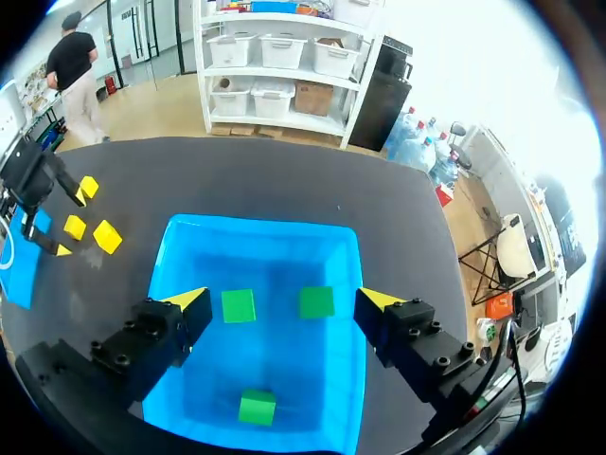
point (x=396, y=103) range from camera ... 110 cm.
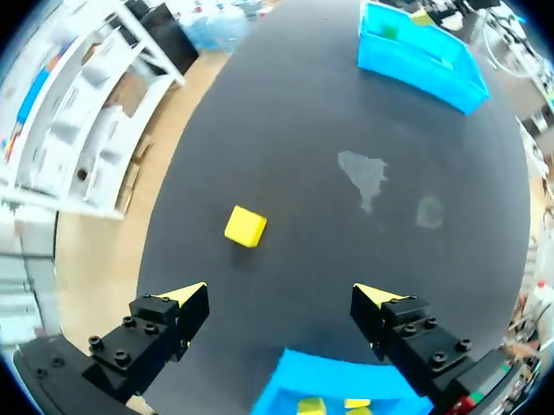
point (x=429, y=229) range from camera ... 19 cm.
